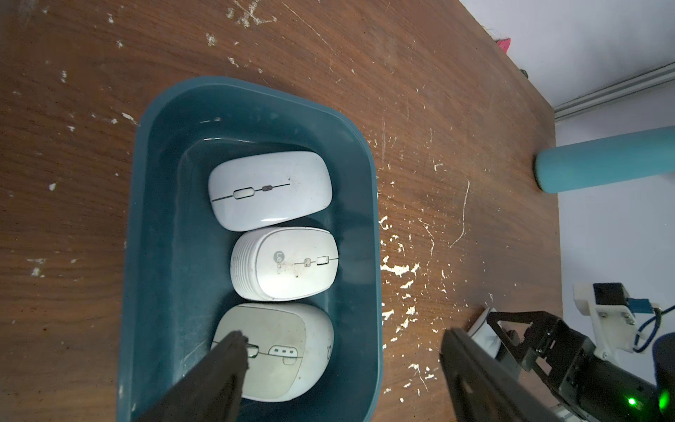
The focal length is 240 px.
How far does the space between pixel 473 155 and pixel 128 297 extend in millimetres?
470

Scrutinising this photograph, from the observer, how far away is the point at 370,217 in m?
0.21

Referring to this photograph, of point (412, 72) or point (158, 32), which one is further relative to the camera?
point (412, 72)

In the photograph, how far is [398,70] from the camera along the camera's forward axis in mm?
332

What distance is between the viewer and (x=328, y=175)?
0.777 feet

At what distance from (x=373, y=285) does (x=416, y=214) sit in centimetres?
15.5

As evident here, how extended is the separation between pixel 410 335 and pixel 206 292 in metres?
0.24

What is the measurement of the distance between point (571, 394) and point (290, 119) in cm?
36.5

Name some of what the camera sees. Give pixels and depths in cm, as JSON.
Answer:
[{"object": "storage box", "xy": [375, 218], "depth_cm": 20.3}]

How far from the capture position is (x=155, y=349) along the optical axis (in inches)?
6.14

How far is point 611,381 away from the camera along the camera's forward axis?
0.22 meters

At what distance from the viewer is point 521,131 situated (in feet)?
1.74

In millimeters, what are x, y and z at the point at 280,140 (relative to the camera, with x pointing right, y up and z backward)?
(-56, 59, -222)

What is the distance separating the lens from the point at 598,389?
223mm

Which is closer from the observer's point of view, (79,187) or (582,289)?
(79,187)

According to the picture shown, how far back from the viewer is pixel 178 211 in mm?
179

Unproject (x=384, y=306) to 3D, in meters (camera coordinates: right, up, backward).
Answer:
(0.054, -0.109, -0.282)

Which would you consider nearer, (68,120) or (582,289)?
(68,120)
